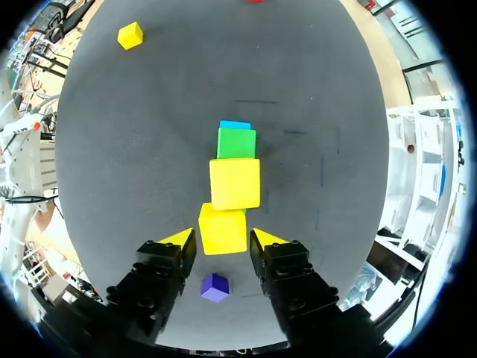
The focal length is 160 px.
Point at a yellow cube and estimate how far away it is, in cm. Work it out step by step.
Location: (222, 227)
Endpoints: (199, 228), (246, 228)
Apparent size = 246 - 199 = 47 px
Real size ≈ 3.0 cm
Distance = focal length · real size / apparent size = 160 · 3.0 / 47 = 10.2 cm
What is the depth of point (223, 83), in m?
0.17
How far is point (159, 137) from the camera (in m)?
0.17
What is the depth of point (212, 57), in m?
0.16
